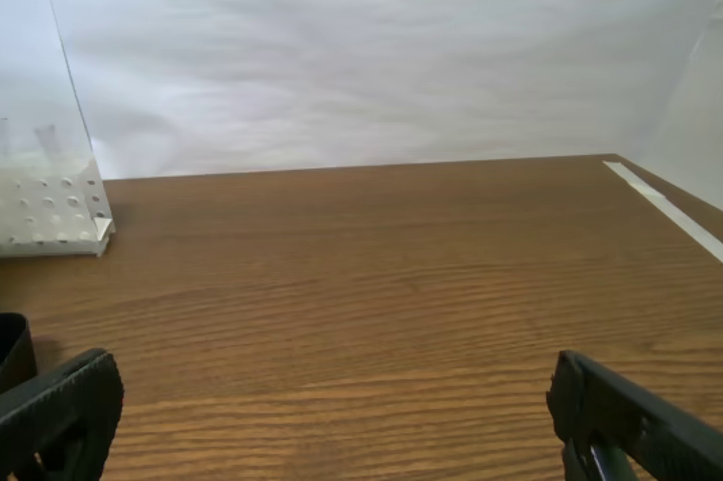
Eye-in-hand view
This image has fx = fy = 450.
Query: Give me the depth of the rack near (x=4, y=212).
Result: Approx. 41.2cm
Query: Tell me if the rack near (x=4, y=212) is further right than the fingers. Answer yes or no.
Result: No
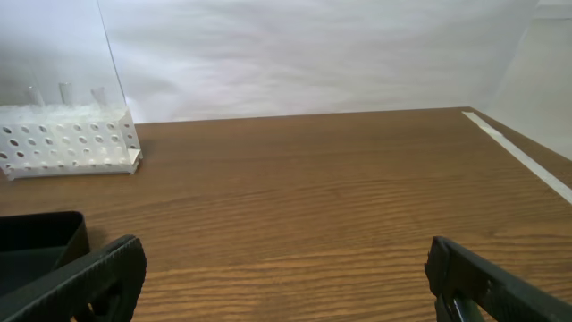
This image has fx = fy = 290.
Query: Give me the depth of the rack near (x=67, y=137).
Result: Approx. 40.6cm
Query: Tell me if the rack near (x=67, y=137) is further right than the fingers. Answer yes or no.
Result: No
